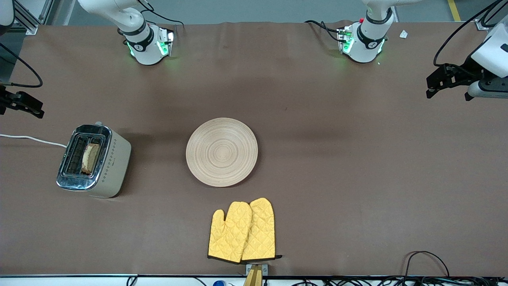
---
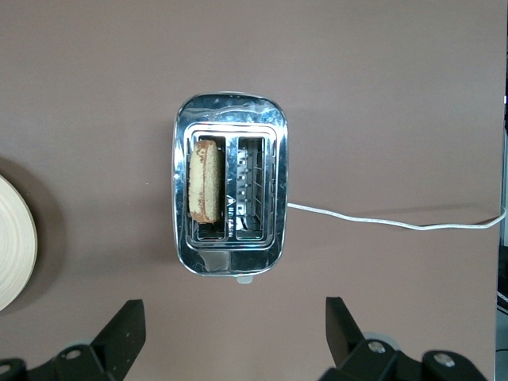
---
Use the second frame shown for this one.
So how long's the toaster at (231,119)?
247 millimeters
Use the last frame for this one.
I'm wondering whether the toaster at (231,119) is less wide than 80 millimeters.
no
